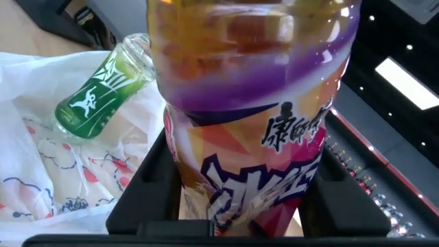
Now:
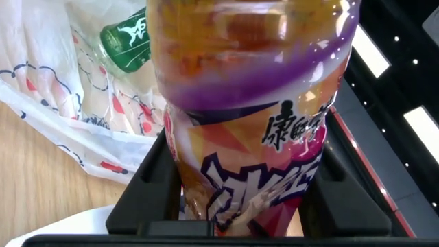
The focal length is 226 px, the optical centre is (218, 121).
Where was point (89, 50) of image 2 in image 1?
[49, 132]
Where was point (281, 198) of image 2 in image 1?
on the gripper
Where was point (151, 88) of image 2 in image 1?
[120, 140]
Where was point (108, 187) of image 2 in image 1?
out of view
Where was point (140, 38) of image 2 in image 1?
[94, 107]
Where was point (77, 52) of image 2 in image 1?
[37, 142]
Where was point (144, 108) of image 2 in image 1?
[118, 163]
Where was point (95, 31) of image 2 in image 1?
[49, 111]
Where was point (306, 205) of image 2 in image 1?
on the gripper
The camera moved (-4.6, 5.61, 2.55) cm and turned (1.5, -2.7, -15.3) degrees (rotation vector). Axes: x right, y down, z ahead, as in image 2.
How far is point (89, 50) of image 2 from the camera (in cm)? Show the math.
In image 1: (49, 132)
Lens distortion: small
Without the rotation = (49, 132) rotated by (-1.5, 2.7, 15.3) degrees = (67, 95)
Shift in y = 95 - 50 = 45 px
Pixels from centre = 95 - 121 = -26 px
Depth = (focal length * move down - pixels from centre * move ahead) / shift = (226 * 5.61 - (-26) * 2.55) / 45 = (1267.86 - (-66.3)) / 45 = 1334.16 / 45 = 29.6 cm
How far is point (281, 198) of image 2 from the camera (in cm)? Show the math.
In image 1: it moves with the camera, so can't triangulate
Depth by eye ≈ 7.9 cm
